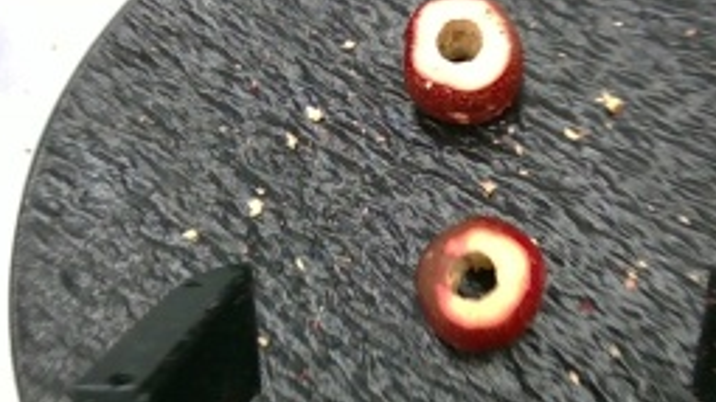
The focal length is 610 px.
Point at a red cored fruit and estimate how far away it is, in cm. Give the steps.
Location: (461, 46)
Opposite edges: (405, 57), (520, 57)
Size in pixels = 520 − 405 = 115 px
True size ≈ 2.7 cm
Depth = focal length × true size ÷ size in pixels = 610 × 2.7 ÷ 115 = 14.3 cm
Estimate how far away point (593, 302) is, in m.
0.14
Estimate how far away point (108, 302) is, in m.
0.15
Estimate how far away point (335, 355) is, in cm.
14.7
